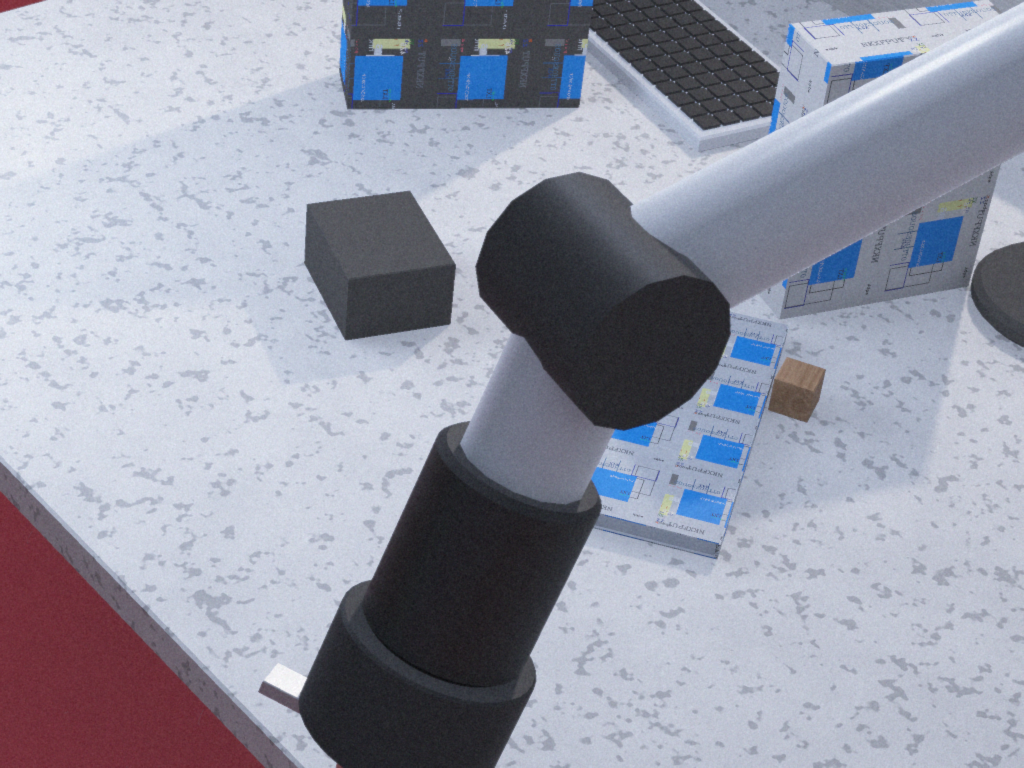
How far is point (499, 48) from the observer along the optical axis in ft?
5.674

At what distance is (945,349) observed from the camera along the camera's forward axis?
5.099 feet

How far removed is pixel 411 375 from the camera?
1473mm

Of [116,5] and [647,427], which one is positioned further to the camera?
[116,5]

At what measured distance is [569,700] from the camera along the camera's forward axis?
1.245 metres

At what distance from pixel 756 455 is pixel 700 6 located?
596 millimetres

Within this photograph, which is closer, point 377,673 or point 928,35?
point 377,673

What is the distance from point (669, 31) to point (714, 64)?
62mm

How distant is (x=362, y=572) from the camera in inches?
51.73

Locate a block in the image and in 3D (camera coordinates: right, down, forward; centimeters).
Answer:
[796,389], at (19.0, 0.4, 145.9)

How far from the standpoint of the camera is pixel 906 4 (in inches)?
74.57

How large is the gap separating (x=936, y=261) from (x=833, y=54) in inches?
8.39

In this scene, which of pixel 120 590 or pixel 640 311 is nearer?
pixel 640 311

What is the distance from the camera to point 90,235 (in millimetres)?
1569

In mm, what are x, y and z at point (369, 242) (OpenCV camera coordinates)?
(-98, -97, 1502)

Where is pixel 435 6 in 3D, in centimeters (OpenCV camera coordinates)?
(-5.9, -29.3, 169.7)

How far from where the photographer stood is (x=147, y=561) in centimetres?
130.4

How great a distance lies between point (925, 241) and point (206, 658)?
0.630m
